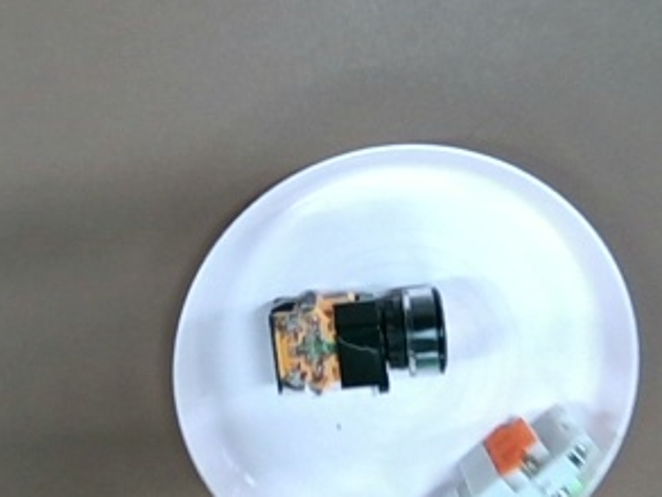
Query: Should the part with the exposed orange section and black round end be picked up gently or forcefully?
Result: Gently
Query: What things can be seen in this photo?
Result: A round plate holding a black and orange switch-like part and a white and orange part, on a plain grey-brown surface.
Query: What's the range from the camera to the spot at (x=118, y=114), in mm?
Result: 346 mm
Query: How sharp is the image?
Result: The image is somewhat soft and grainy, so fine details are hard to make out.
